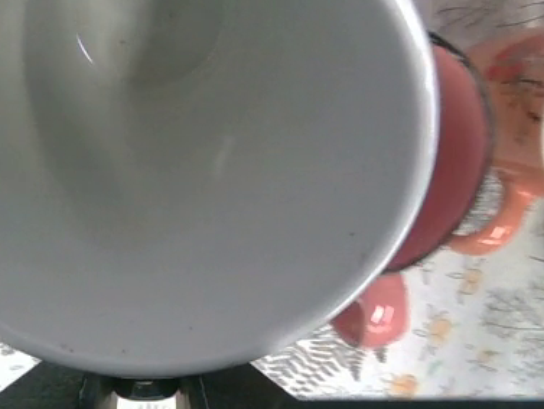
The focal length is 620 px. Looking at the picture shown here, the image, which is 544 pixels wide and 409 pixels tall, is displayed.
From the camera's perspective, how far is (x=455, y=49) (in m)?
0.222

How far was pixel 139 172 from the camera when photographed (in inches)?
4.87

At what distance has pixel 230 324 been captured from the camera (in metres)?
0.093

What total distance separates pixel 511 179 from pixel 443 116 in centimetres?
6.7

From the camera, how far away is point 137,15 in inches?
5.59

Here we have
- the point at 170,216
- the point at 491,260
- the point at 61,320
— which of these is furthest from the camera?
the point at 491,260

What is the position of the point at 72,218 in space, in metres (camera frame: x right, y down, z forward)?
(-0.035, 0.003, 0.106)

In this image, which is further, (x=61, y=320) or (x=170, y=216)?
(x=170, y=216)

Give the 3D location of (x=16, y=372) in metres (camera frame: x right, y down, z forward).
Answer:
(-0.136, 0.090, 0.311)

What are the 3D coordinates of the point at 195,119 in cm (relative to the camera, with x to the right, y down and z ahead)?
(-1.7, -1.8, 13.5)

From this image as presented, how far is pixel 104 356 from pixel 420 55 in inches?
2.29

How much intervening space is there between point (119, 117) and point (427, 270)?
0.939 ft

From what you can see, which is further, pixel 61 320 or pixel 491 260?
pixel 491 260

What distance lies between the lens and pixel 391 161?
3.46 inches

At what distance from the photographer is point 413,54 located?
0.081 metres

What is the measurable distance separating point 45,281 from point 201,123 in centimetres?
5.4

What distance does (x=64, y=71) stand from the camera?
131 millimetres

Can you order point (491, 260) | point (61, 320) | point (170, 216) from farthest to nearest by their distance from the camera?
point (491, 260)
point (170, 216)
point (61, 320)

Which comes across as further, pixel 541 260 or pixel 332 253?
pixel 541 260

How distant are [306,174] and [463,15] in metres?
0.285

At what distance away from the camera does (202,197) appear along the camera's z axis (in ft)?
0.383

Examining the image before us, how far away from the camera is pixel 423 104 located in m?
0.083

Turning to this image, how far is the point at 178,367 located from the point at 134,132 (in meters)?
0.063
